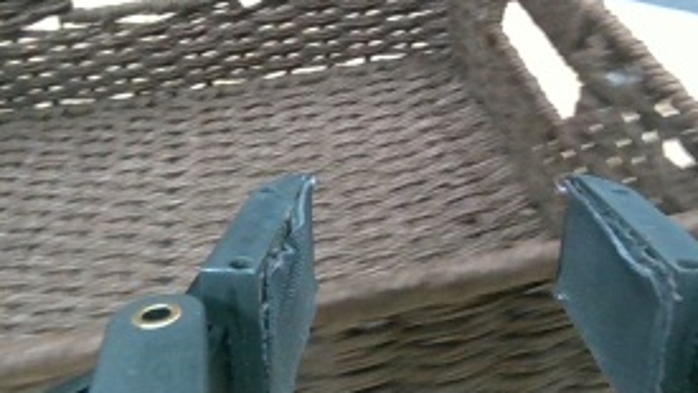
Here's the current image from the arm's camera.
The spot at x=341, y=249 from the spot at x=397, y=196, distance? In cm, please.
Best guess: 4.3 cm.
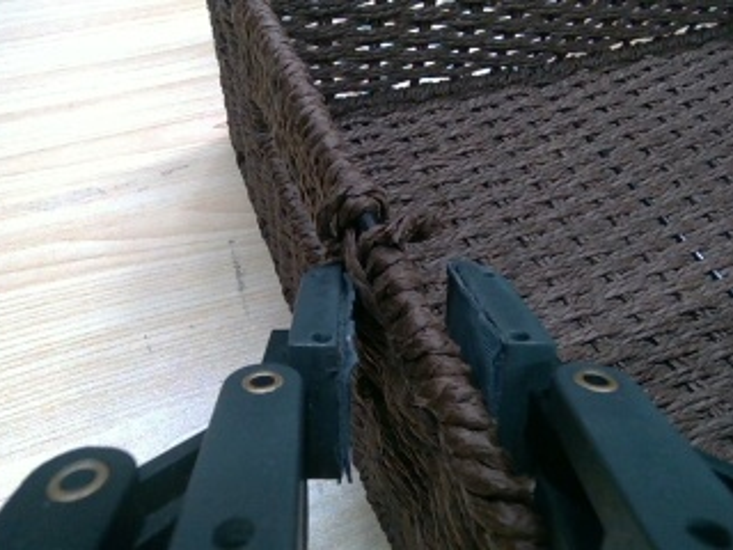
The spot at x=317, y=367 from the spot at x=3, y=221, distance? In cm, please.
Best guess: 22.7 cm.
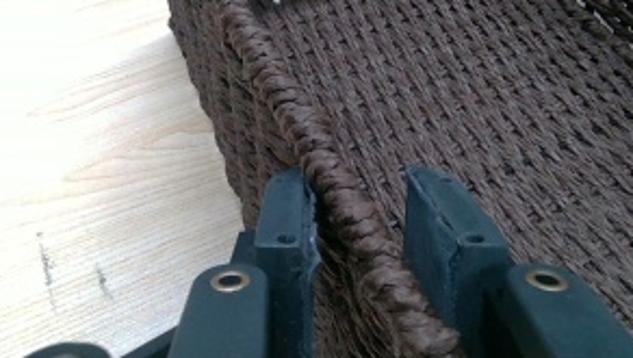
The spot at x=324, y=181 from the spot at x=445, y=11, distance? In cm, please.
Best guess: 23.8 cm.
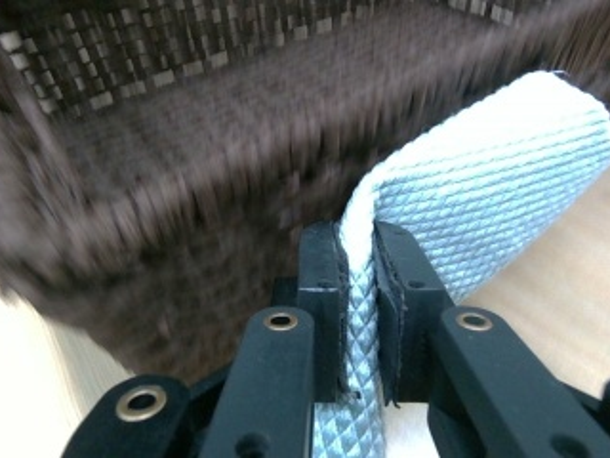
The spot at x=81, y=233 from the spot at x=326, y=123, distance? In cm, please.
Best guess: 6.3 cm.
